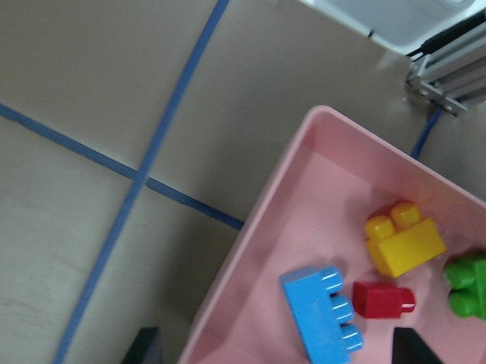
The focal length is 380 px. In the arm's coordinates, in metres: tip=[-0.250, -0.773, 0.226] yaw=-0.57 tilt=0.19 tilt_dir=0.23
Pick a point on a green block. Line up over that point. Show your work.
Green block: pixel (478, 277)
Going straight down, the gripper lands at: (233, 260)
Gap right in the picture ~ 0.244 m
Gap up in the picture ~ -0.022 m
Picture right, in the arm's axes = (cos(yaw), sin(yaw)) = (cos(-0.57), sin(-0.57)) = (0.842, -0.540)
Picture up, in the arm's axes = (-sin(yaw), cos(yaw)) = (0.540, 0.842)
Move = gap right * picture right + gap up * picture up = 0.244 * (0.842, -0.540) + (-0.022) * (0.540, 0.842) = (0.194, -0.150) m
New position = tip + move = (-0.250, -0.773) + (0.194, -0.150) = (-0.056, -0.923) m
Length of the move = sqrt(0.194**2 + (-0.150)**2) = 0.245 m
Lined up before the move (within 0.02 m)? 0.245 >= 0.02, so no
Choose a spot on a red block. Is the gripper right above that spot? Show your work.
Red block: pixel (377, 300)
Going straight down, the gripper lands at: (233, 260)
Gap right in the picture ~ 0.136 m
Gap up in the picture ~ -0.039 m
Picture right, in the arm's axes = (cos(yaw), sin(yaw)) = (cos(-0.57), sin(-0.57)) = (0.842, -0.540)
Picture up, in the arm's axes = (-sin(yaw), cos(yaw)) = (0.540, 0.842)
Move = gap right * picture right + gap up * picture up = 0.136 * (0.842, -0.540) + (-0.039) * (0.540, 0.842) = (0.093, -0.106) m
New position = tip + move = (-0.250, -0.773) + (0.093, -0.106) = (-0.157, -0.879) m
Length of the move = sqrt(0.093**2 + (-0.106)**2) = 0.141 m
Lined up (within 0.02 m)? 0.141 >= 0.02, so no
